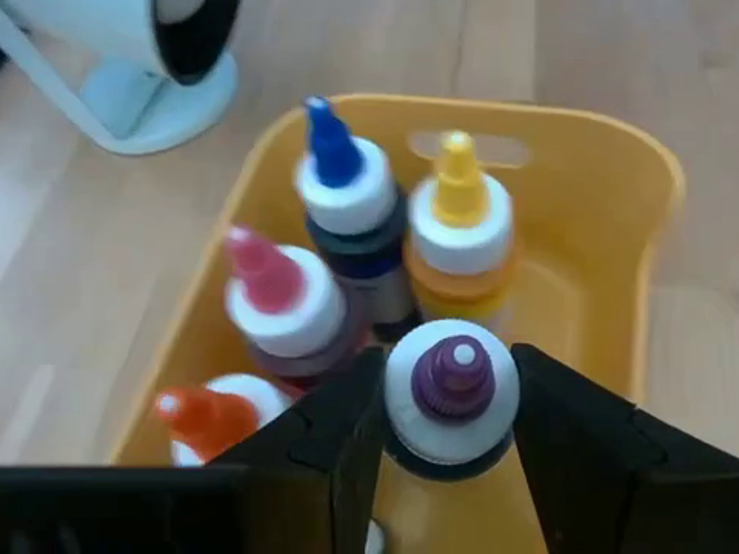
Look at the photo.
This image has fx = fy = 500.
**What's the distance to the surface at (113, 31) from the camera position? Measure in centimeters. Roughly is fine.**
Roughly 23 cm.

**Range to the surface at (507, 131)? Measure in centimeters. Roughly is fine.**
Roughly 18 cm.

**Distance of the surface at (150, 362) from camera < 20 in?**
Yes.

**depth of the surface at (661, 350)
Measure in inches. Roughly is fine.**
Roughly 8 in.

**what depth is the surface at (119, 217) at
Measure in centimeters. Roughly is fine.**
Roughly 29 cm.

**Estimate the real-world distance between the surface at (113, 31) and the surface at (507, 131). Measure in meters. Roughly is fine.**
Roughly 0.18 m.

